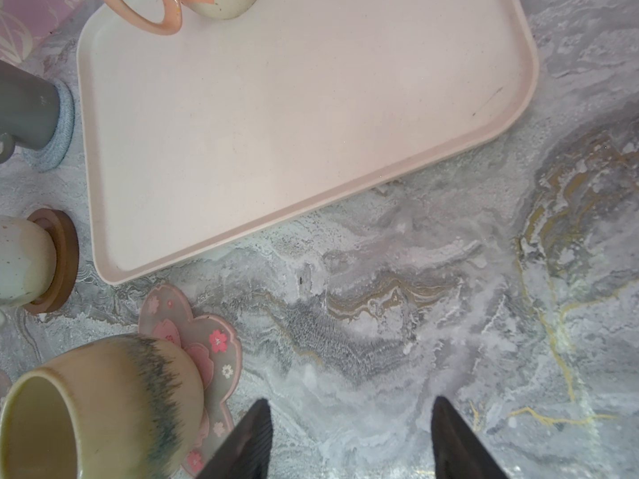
Question: Quick one: lateral offset from the jaws to the tray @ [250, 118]? Tell me briefly.
Answer: I'd say 7.5 centimetres to the left.

Question: Quick one: lateral offset from the jaws to the squat beige cup? Tell me briefly.
Answer: I'd say 13.2 centimetres to the left.

Question: How far away along the pointing direction is the squat beige cup from the gripper fingertips? Tell me briefly.
Answer: Close to 4.6 centimetres.

